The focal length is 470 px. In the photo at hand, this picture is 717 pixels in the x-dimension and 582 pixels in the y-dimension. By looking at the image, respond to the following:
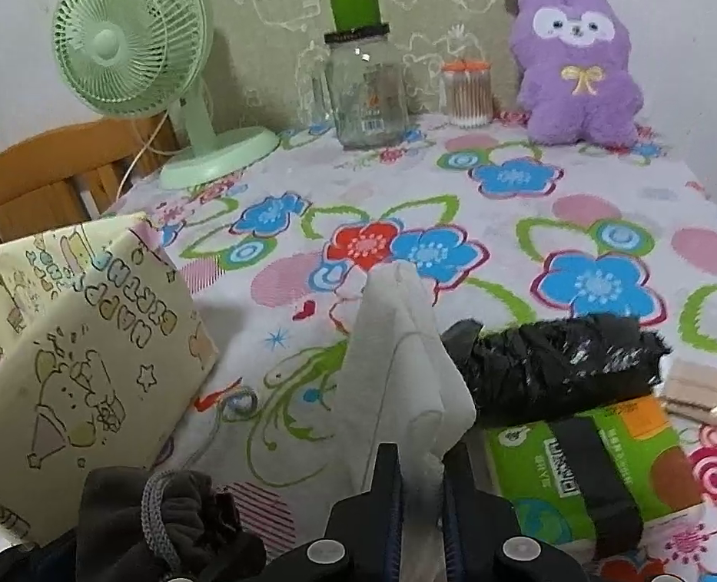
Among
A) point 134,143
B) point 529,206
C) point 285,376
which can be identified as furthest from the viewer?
point 134,143

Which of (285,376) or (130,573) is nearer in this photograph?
(130,573)

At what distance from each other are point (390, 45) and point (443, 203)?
230mm

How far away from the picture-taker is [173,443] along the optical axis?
226 millimetres

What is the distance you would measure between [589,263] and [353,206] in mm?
205

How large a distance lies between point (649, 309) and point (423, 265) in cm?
14.5

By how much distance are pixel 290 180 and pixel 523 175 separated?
23.9 cm

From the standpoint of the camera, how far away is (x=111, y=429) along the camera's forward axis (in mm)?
185

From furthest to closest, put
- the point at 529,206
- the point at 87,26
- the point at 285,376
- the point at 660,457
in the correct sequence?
the point at 87,26 → the point at 529,206 → the point at 285,376 → the point at 660,457

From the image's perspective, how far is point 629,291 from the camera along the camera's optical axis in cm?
24.7

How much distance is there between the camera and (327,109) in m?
0.66

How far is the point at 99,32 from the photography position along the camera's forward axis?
16.16 inches

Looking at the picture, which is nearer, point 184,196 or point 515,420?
point 515,420

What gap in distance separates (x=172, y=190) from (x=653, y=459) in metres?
0.59

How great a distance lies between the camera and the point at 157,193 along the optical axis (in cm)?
58.8

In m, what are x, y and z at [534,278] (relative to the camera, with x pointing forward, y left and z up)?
(0.274, -0.106, 0.009)

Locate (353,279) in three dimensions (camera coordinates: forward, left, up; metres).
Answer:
(0.309, 0.003, 0.008)

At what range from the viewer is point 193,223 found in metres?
0.46

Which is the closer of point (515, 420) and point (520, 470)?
point (520, 470)

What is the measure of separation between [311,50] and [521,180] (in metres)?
0.39

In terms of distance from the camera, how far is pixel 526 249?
30.1cm

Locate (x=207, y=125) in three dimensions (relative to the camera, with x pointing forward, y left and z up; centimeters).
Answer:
(59.7, 20.9, 22.7)

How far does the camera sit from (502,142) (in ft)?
1.56
